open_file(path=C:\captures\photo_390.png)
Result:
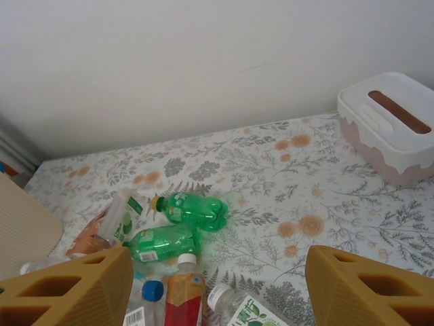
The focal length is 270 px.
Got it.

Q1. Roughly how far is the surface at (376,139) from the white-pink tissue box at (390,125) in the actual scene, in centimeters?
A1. Estimated: 2.9 centimeters.

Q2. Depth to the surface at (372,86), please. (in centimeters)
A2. Around 49.1 centimeters.

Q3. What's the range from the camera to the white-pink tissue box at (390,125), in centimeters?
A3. I'd estimate 41.1 centimeters.

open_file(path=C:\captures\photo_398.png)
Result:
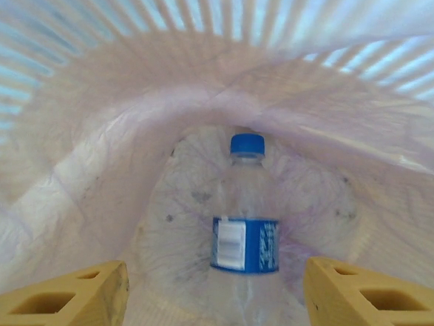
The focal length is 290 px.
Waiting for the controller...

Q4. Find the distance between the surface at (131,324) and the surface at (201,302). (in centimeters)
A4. Roughly 8.2 centimeters.

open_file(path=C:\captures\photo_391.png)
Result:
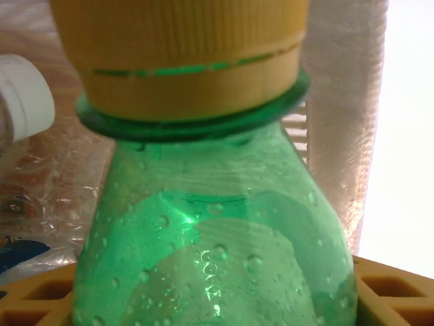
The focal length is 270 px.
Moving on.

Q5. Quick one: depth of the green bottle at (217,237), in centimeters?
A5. It's 5.4 centimeters away.

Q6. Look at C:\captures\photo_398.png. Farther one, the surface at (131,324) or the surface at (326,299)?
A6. The surface at (131,324) is more distant.

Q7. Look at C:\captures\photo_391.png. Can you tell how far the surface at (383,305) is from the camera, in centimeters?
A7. Around 5.7 centimeters.

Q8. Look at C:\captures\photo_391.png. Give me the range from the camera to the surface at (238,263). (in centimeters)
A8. I'd say 5.3 centimeters.

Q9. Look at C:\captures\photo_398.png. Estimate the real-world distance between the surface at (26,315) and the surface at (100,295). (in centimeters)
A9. 1.7 centimeters or so.

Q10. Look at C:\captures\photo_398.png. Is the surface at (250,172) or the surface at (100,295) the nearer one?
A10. The surface at (100,295).

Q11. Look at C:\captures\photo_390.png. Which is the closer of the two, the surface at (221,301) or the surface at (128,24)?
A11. The surface at (221,301) is closer to the camera.

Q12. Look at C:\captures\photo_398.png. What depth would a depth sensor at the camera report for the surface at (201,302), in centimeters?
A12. 29.5 centimeters, roughly.

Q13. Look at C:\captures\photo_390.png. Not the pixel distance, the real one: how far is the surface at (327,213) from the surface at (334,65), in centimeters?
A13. Estimated: 32.5 centimeters.

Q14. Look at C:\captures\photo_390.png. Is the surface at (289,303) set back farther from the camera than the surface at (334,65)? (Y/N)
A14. N

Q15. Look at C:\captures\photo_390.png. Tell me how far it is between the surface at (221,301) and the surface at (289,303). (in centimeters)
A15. 9.7 centimeters

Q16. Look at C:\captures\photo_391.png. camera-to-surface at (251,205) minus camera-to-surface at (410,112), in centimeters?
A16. Just about -29.0 centimeters.

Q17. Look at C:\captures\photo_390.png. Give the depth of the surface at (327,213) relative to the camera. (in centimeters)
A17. Approximately 44.6 centimeters.

